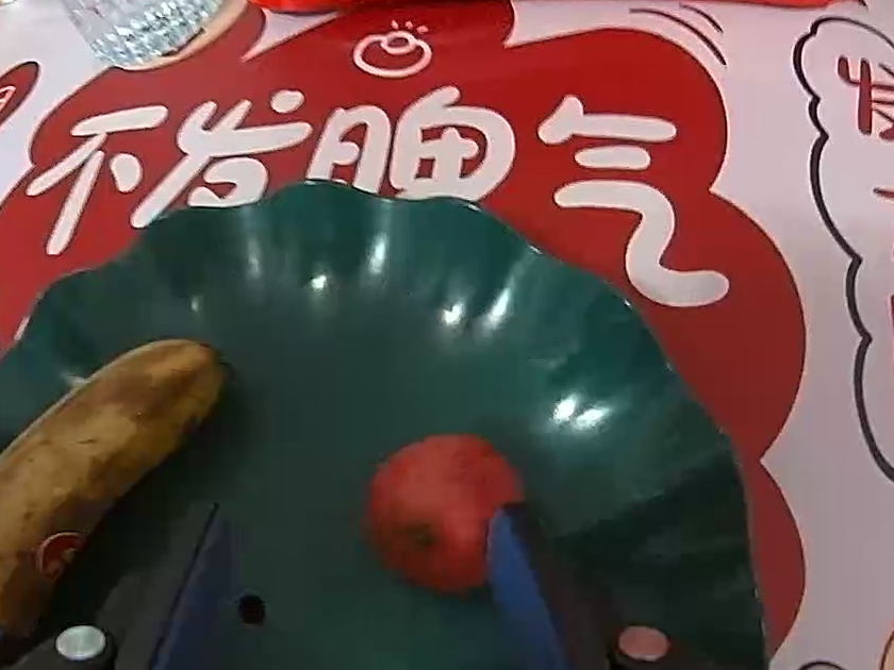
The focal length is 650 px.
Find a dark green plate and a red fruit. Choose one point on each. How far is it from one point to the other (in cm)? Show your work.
Dark green plate: pixel (370, 323), depth ≈ 17.5 cm
Red fruit: pixel (436, 497), depth ≈ 13.3 cm
Difference in the image plane ≈ 4.0 cm
Depth difference = 17.5 - 13.3 = 4.2 cm
Straight-line distance = sqrt(difference in the image plane^2 + depth difference^2) = sqrt(4.0^2 + 4.2^2) = 5.8 cm
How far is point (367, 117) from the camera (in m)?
0.232
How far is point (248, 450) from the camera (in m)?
0.175
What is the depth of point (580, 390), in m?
0.149
